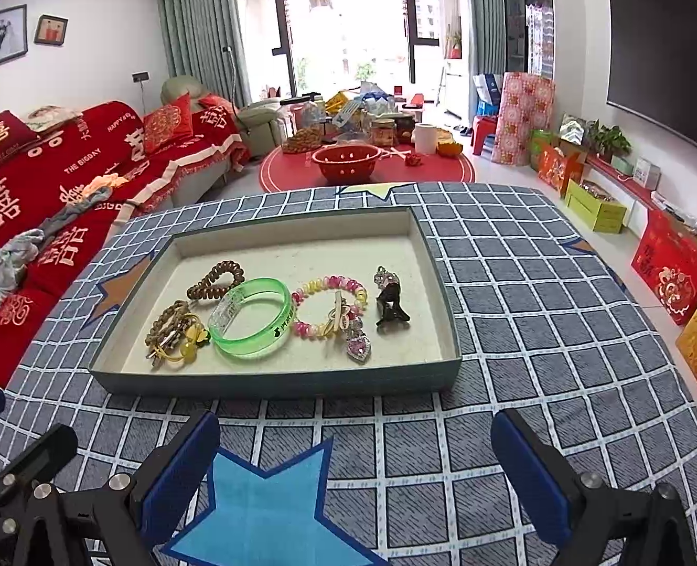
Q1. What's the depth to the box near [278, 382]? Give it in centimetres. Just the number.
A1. 19.1

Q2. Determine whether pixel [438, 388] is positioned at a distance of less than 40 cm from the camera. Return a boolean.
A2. True

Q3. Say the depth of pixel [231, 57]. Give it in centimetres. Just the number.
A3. 250.0

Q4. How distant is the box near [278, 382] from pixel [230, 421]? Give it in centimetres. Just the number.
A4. 5.0

